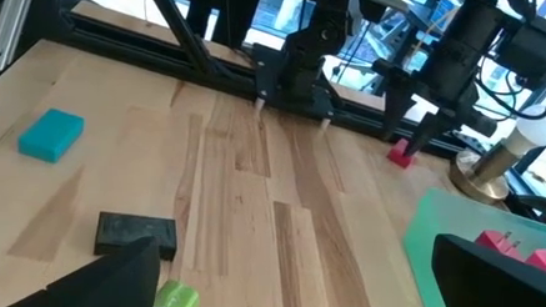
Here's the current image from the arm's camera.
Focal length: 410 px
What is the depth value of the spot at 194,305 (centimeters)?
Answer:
27.6 cm
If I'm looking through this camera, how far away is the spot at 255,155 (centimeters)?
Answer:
50.1 cm
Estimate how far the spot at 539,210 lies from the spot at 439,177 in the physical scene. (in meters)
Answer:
0.154 m
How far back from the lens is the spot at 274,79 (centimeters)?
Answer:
64.7 cm
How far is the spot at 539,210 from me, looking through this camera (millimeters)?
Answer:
615 mm
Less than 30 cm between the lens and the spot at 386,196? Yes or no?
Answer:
no
